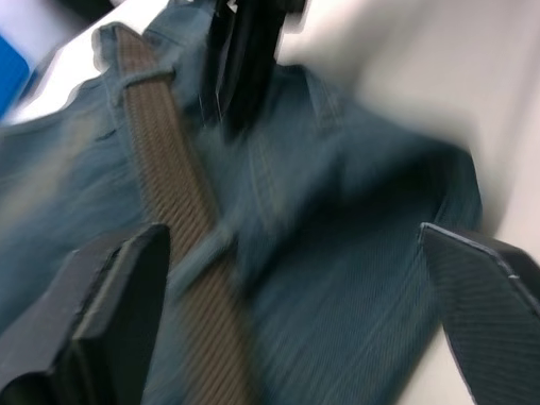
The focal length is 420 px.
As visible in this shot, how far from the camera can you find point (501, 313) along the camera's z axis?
6.9cm

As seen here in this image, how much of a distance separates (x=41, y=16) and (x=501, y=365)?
39.23 inches

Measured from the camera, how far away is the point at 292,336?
0.165 metres

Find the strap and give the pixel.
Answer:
[190,308]

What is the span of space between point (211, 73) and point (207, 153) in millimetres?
45

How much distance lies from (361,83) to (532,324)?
0.196 m

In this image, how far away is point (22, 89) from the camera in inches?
29.81

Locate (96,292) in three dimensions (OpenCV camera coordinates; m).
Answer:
(-0.027, 0.014, 0.064)

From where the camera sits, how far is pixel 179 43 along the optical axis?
0.353m

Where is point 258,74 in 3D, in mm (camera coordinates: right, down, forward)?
(-6, -70, 231)

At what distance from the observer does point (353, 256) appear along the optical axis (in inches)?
6.59

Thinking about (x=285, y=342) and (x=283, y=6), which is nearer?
(x=285, y=342)

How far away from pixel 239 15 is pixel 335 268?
0.141 metres

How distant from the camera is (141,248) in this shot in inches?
2.95

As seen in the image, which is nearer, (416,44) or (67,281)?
(67,281)

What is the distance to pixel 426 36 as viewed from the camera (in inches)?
9.07

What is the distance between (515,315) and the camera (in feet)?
0.216

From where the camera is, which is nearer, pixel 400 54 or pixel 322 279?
pixel 322 279
